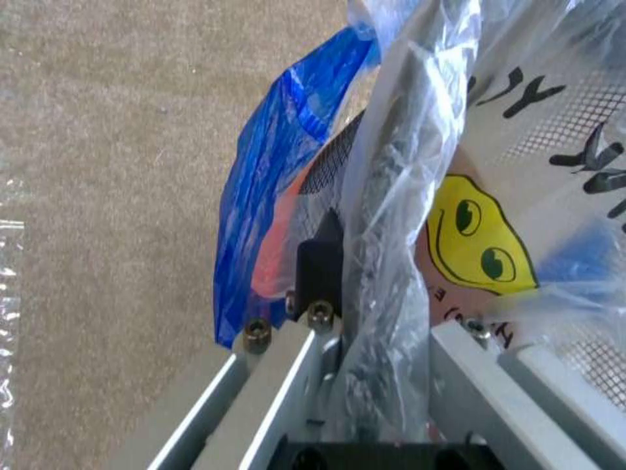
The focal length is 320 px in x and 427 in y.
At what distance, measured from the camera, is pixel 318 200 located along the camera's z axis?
0.499 feet

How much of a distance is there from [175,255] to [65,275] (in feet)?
0.349

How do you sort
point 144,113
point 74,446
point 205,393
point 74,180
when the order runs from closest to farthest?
point 205,393, point 74,446, point 74,180, point 144,113

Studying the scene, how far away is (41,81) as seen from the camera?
1.174 feet

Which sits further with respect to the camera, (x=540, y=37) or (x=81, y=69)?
(x=81, y=69)

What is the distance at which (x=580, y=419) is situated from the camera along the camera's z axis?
7.1cm

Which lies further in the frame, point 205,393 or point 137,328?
point 137,328

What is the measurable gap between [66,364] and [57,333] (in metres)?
0.025

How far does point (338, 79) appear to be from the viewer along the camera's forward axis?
187 millimetres

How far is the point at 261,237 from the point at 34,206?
1.000ft

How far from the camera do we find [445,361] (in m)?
0.086

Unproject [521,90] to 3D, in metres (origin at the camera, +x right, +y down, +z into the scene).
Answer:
(0.092, -0.048, 0.139)

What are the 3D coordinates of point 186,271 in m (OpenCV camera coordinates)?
(-0.148, 0.032, 0.373)

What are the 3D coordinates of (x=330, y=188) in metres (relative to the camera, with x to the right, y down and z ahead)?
(0.009, -0.016, 0.149)

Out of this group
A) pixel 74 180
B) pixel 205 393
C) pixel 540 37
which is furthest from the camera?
pixel 74 180

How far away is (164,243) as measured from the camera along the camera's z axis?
0.371 metres

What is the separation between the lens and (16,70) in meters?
0.349

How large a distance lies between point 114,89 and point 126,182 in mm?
94

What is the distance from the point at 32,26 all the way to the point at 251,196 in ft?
1.239

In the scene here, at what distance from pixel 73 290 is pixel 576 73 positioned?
16.35 inches

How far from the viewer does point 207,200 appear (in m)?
0.403

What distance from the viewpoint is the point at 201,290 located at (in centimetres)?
37.5

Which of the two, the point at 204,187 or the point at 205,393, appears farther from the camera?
the point at 204,187
